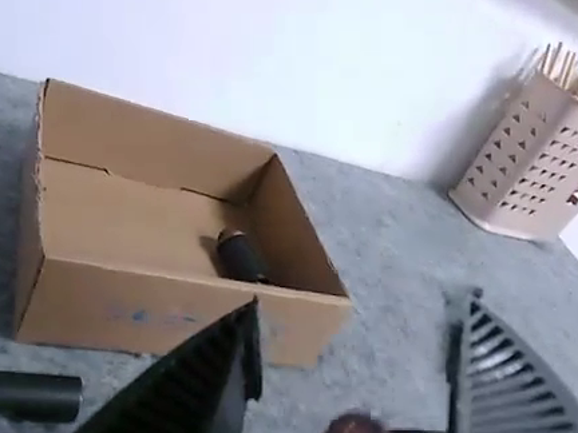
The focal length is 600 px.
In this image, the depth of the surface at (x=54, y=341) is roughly 26.2 cm.
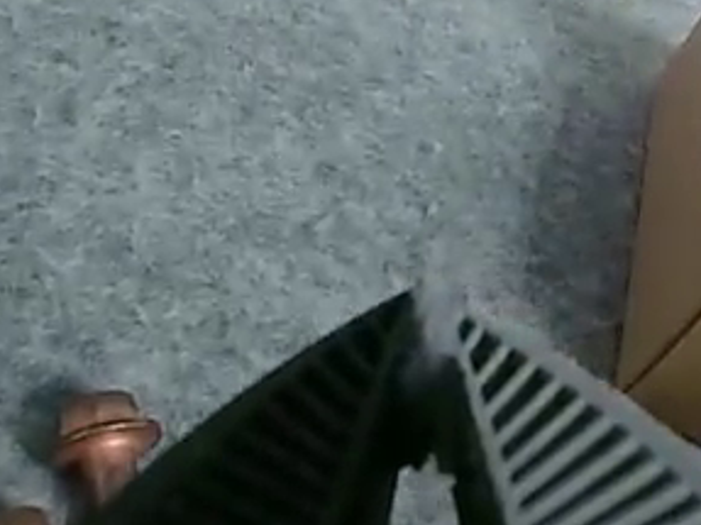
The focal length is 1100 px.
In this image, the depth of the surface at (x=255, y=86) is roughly 30.9 cm.
